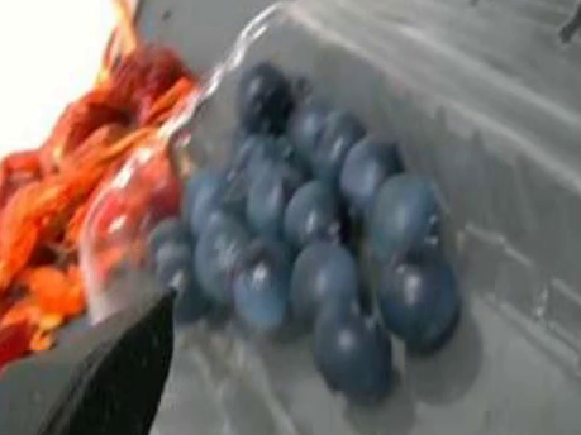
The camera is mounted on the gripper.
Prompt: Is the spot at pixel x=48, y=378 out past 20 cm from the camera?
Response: no

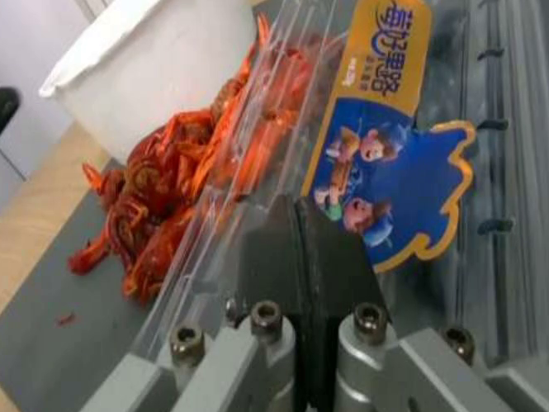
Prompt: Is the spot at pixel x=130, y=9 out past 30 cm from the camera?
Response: yes

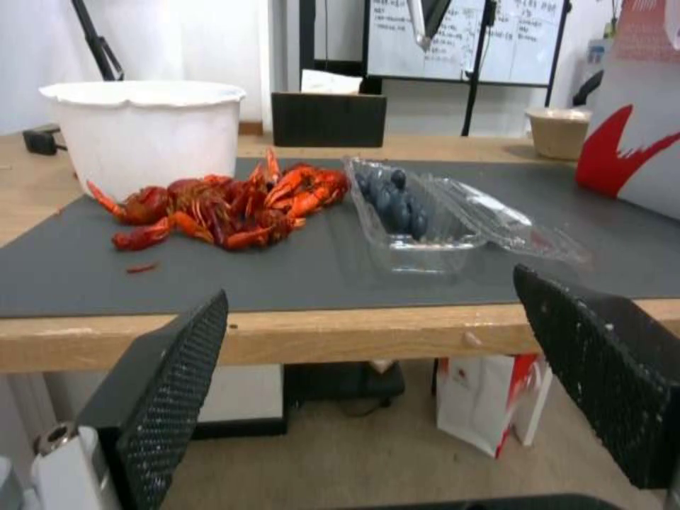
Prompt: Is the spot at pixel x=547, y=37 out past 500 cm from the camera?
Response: no

